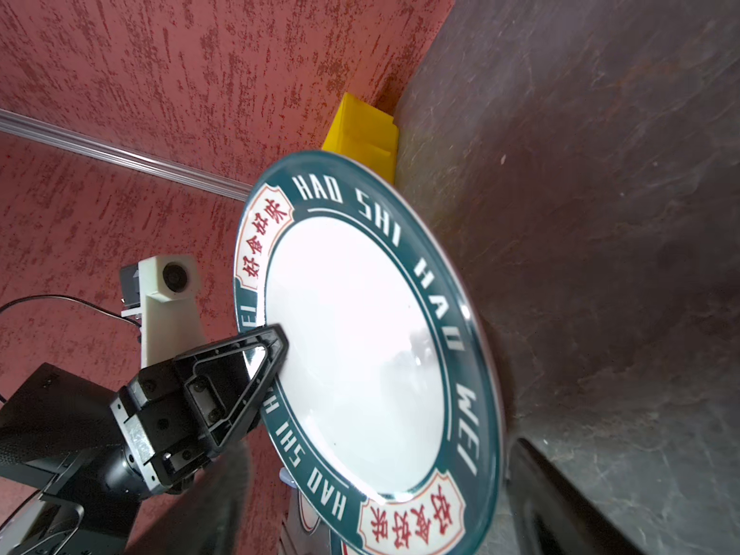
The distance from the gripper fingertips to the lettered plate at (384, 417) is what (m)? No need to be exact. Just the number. 0.06
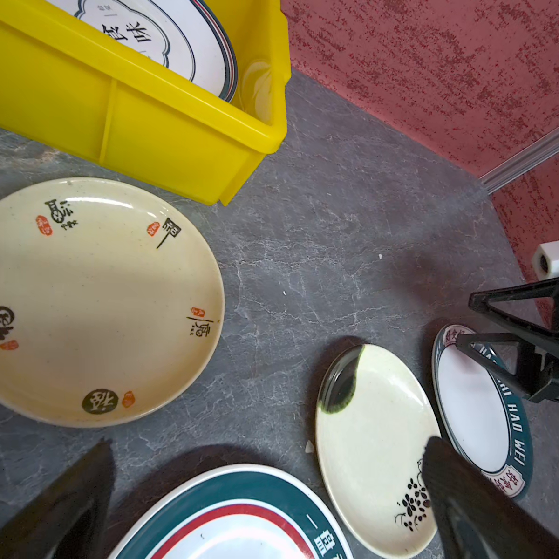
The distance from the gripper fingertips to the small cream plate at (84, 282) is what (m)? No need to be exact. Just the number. 0.17
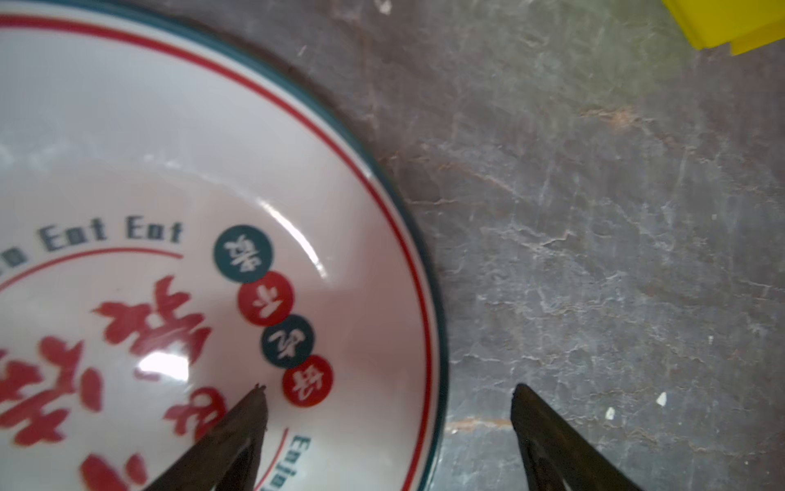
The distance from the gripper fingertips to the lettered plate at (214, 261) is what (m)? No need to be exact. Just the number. 0.07
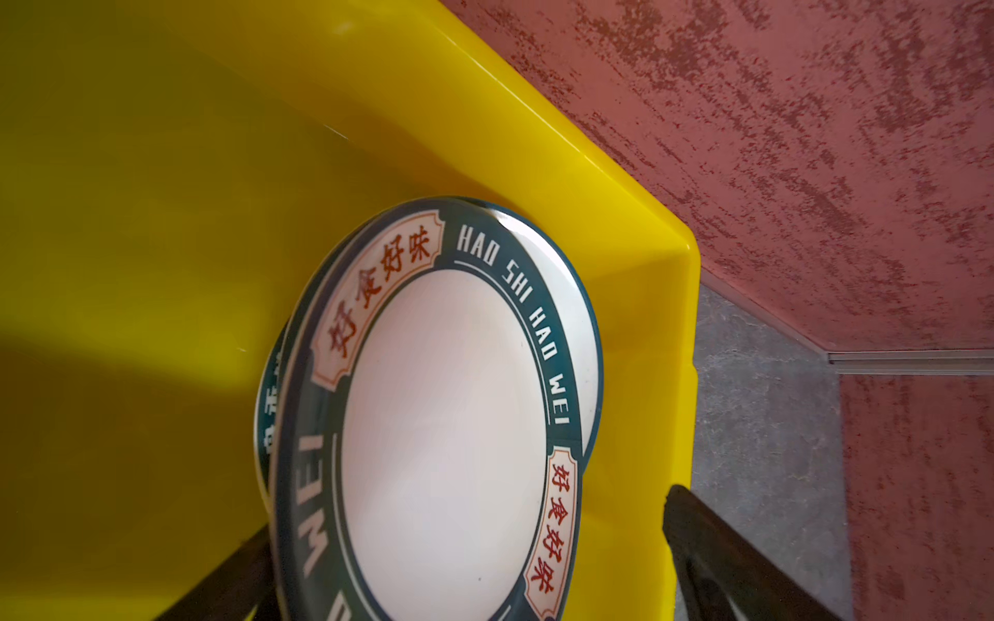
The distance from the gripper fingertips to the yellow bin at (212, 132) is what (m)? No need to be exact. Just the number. 0.20
